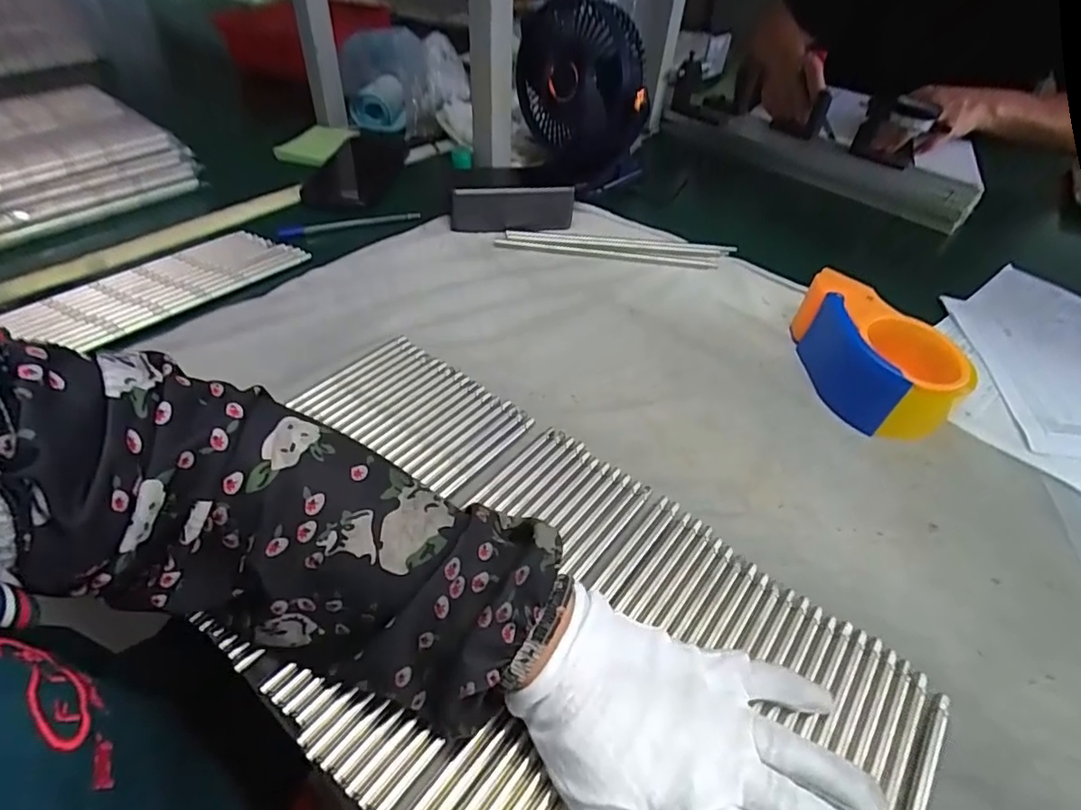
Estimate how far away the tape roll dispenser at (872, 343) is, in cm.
44.5
